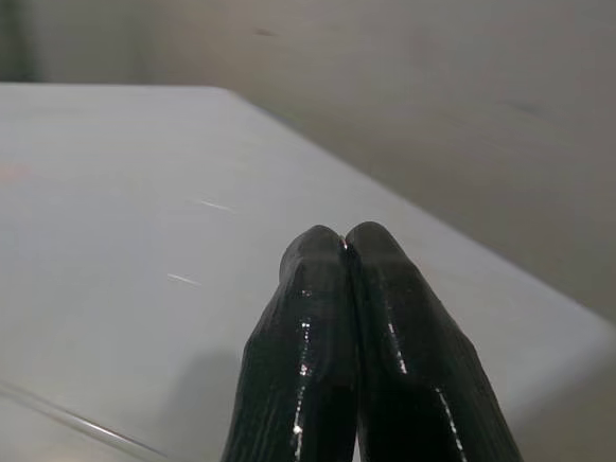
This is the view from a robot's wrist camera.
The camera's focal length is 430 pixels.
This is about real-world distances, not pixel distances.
**Question:** How far apart, point to point, are the spot at [358, 56] and the spot at [29, 411]?
**Answer:** 710 mm

**Question:** depth of the spot at [29, 411]
**Answer:** 180 mm

**Question:** Any idea how far the spot at [369, 348] is from the spot at [196, 108]?
**Answer:** 767 mm

**Question:** How far off is the spot at [37, 94] from whoever took this picture?
**Answer:** 821 mm

**Question:** Distance of the spot at [369, 348] from camera < 88 mm?
**Answer:** yes

**Question:** Check which of the spot at [358, 56] and the spot at [101, 411] is farther from the camera.
**Answer:** the spot at [358, 56]

